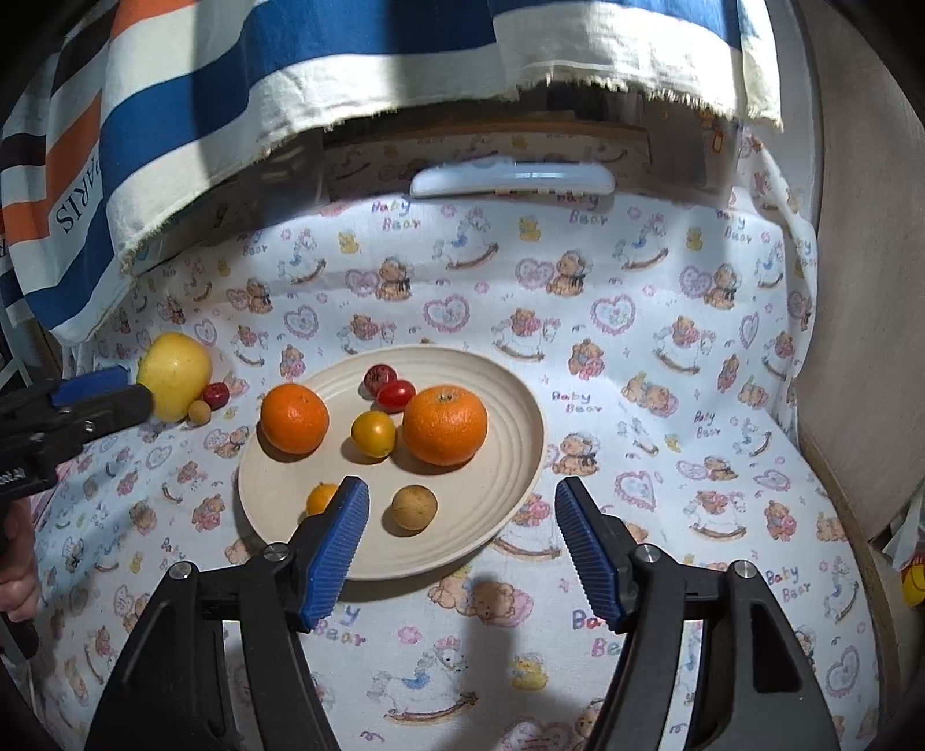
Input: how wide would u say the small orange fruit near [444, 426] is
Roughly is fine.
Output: It's about 5 centimeters across.
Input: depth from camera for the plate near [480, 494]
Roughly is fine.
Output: It's about 19 centimeters away.
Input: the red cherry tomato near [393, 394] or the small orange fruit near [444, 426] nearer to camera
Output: The closer one is the small orange fruit.
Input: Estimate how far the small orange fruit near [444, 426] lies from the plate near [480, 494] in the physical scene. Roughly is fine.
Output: Roughly 4 centimeters in a straight line.
